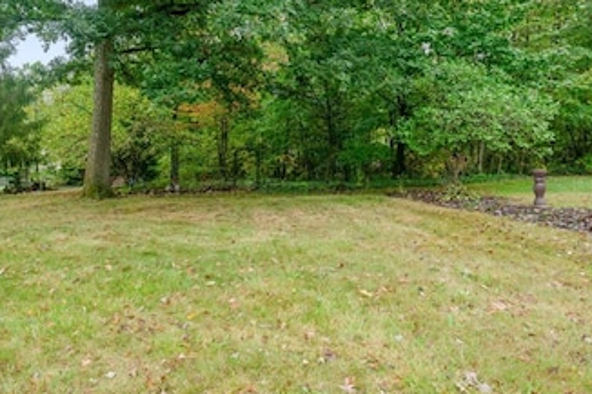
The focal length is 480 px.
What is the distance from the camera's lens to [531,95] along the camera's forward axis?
32.6 ft

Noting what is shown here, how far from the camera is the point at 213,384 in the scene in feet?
10.1

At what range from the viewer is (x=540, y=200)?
9090mm

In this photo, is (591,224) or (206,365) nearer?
(206,365)

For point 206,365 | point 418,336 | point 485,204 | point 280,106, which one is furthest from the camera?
point 280,106

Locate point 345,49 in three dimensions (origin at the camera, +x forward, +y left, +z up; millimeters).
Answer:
(8824, -846, 2703)

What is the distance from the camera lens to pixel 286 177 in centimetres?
1446

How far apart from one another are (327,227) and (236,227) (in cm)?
127

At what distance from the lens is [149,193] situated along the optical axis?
11.7 meters

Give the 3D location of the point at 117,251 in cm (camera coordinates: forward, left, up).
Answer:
(546, 212, -63)

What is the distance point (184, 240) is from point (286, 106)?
6.82m

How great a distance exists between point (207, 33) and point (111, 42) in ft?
7.32

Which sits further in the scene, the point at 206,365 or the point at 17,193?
the point at 17,193

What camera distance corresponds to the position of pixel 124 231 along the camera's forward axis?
650cm

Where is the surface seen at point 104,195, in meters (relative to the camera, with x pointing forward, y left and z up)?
(9.88, 4.16, 0.04)

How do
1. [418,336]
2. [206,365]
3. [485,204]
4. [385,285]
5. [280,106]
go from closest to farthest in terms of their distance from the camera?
[206,365], [418,336], [385,285], [485,204], [280,106]

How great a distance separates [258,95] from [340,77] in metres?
3.94

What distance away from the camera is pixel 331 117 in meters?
12.5

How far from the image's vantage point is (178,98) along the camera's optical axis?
26.8ft

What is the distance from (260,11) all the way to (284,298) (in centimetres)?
425

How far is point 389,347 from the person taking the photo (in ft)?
12.0

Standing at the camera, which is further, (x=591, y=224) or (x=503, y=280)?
(x=591, y=224)

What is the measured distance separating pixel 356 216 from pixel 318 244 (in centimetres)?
196
